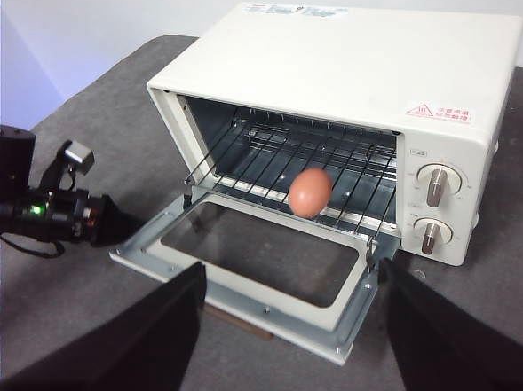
Question: From the jaws, how far left or right is the oven at (355, 64)? In millimetres, please. A rough figure will do.
Answer: Right 64 millimeters

Question: End effector frame, image vertical: up or down toward the oven at (355, 64)?
Answer: Up

